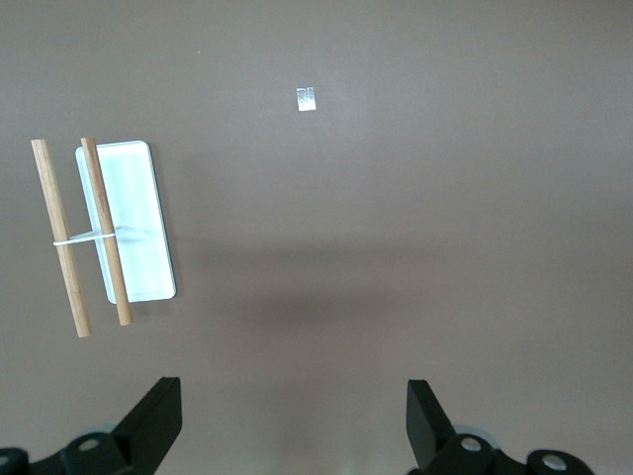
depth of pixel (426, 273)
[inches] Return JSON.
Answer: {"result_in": 23.0}
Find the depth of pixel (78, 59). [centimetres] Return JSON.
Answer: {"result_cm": 52.7}
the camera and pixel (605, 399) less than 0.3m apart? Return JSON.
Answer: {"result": false}
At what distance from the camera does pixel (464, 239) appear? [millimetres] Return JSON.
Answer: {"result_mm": 573}
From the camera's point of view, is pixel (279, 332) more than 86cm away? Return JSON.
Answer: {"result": false}
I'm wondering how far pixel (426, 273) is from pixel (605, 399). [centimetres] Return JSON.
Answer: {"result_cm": 37.3}
